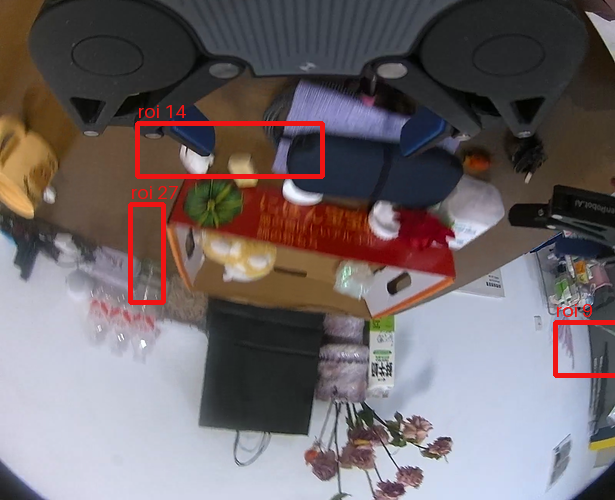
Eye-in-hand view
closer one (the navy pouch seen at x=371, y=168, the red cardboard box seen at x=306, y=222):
the navy pouch
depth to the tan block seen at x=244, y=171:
266 millimeters
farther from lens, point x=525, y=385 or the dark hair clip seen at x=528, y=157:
point x=525, y=385
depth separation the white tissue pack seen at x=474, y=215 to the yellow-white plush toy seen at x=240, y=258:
99 millimeters
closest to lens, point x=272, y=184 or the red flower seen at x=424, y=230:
the red flower seen at x=424, y=230
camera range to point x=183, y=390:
546 millimeters
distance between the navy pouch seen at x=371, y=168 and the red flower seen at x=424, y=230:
86 millimeters
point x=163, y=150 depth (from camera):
261 millimeters
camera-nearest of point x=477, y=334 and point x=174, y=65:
point x=174, y=65
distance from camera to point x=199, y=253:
429 millimeters
